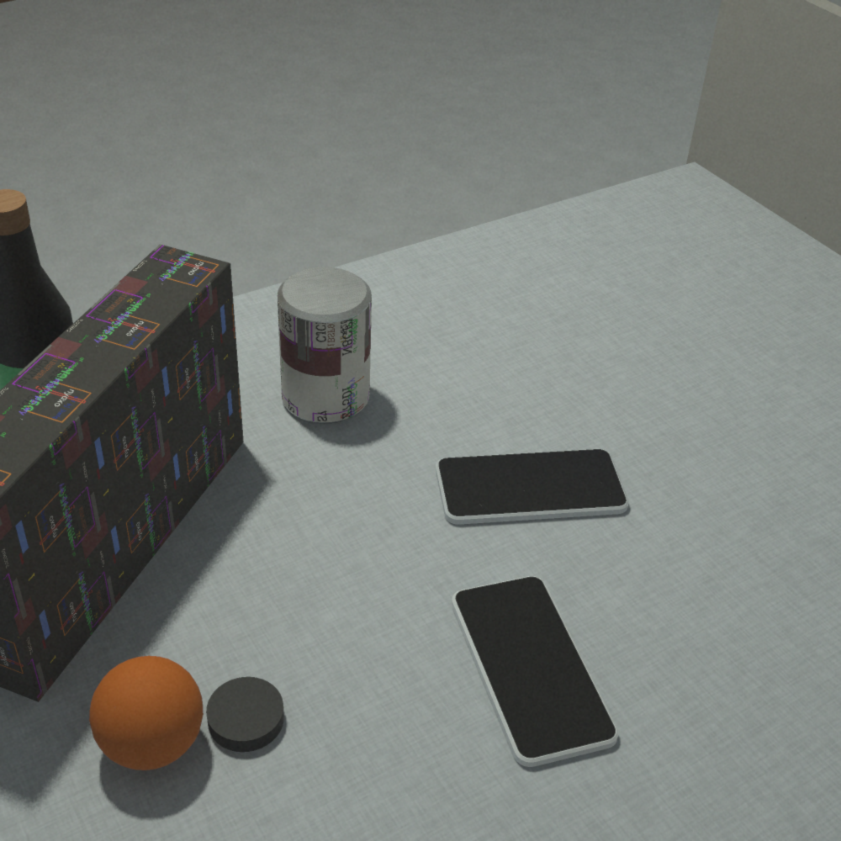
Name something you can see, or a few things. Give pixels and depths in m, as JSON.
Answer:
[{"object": "phone", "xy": [530, 486], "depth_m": 0.900}, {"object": "ball", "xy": [146, 712], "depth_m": 0.668}]

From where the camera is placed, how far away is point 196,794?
69.7 cm

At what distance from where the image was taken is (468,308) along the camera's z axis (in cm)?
109.2

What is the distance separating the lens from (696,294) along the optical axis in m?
1.13

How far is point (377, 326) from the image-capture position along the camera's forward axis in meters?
1.06

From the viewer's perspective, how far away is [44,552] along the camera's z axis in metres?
0.70

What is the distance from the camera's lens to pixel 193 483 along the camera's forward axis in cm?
86.7

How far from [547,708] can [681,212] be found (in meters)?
0.68

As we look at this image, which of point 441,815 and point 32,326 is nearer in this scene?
point 441,815

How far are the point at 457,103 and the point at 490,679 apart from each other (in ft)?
8.43

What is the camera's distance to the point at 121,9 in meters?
3.50

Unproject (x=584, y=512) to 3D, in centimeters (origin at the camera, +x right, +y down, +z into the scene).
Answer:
(12.5, 7.0, 88.5)

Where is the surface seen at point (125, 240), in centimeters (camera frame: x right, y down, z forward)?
(-64.2, -39.3, 253.2)

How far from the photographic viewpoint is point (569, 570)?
0.85m

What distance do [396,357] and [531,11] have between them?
289.5 cm

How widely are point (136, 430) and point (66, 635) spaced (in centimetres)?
14.0

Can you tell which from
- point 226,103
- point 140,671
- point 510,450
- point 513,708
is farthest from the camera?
point 226,103

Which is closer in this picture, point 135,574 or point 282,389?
point 135,574
